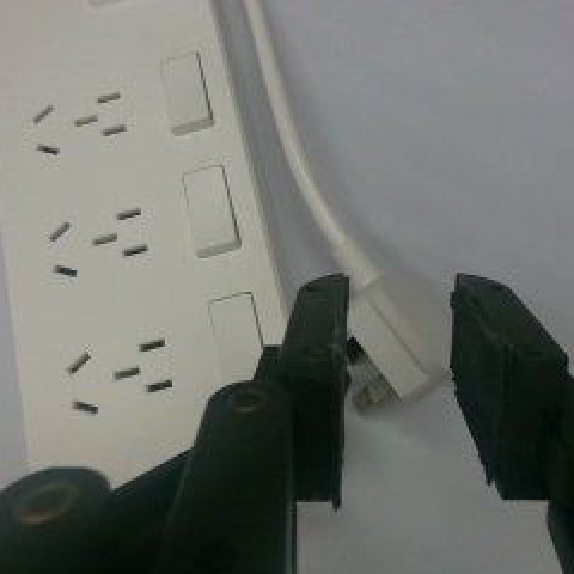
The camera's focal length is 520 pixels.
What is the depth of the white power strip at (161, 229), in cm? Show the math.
Actual size ~ 8.6 cm
Edge pixels: (6, 247), (265, 217)
Apparent size = sqrt((265 - 6)**2 + (247 - 217)**2) = 261 px
Distance = focal length * actual size / apparent size = 520 * 8.6 / 261 = 17.1 cm
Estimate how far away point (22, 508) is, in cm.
5.6
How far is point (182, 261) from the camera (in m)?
0.16
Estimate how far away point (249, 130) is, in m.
0.18
